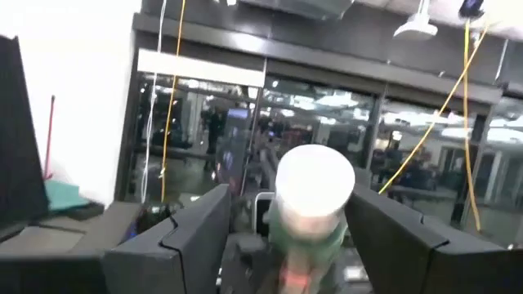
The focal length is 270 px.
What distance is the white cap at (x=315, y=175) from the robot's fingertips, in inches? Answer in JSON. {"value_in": 0.7}
